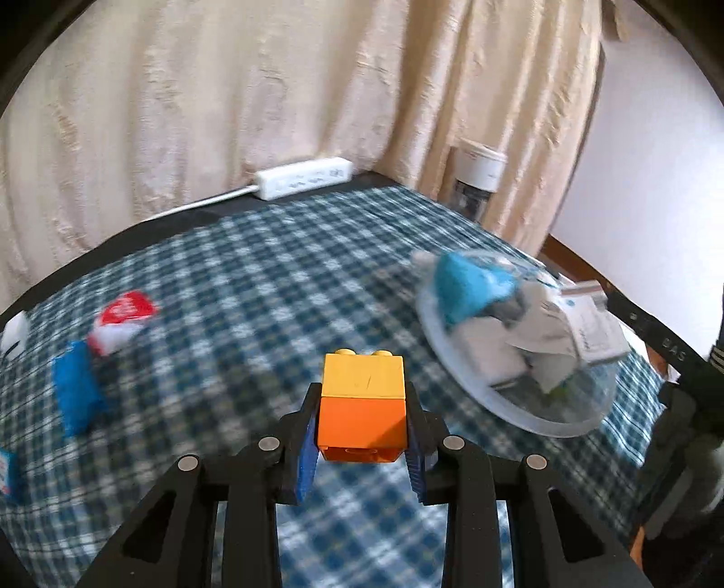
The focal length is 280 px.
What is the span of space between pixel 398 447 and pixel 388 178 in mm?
561

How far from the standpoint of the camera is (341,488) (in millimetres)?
146

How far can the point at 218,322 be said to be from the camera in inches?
8.72

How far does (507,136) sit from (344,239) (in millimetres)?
574

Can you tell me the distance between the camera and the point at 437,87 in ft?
1.24

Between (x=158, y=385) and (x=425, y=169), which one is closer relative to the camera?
(x=158, y=385)

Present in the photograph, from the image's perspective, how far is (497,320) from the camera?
22.3 centimetres

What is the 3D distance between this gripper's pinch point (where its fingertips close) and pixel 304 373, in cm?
8.2

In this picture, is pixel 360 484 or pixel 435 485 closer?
pixel 435 485

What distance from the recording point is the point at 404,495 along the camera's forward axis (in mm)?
145

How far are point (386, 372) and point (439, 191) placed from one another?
0.63m

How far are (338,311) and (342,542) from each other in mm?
184

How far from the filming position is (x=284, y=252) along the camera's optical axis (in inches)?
11.96

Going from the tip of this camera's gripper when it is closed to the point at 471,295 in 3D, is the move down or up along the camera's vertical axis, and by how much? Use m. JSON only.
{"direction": "up", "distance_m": 0.053}

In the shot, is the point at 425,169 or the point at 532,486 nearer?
the point at 532,486

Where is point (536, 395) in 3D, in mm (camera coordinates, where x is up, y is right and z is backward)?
(-69, 152, -205)

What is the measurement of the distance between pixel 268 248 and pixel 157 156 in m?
0.23

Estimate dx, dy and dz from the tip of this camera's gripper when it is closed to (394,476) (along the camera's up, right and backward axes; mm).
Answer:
(-65, 19, -24)

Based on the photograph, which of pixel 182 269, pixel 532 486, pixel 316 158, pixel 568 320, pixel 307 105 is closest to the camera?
pixel 532 486

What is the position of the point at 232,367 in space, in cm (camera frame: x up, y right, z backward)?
(-3.8, -10.0, -19.4)

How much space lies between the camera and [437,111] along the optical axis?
1.390ft

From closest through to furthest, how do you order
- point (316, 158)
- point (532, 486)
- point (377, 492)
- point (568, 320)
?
point (532, 486) < point (377, 492) < point (568, 320) < point (316, 158)

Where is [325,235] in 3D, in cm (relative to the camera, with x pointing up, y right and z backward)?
(10.3, -4.8, -33.7)

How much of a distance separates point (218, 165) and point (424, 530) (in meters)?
0.50

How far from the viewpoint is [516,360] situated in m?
0.20

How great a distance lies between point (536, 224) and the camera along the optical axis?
108.5 cm

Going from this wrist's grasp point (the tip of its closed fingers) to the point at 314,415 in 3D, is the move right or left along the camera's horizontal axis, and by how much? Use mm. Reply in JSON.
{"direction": "left", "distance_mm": 17}
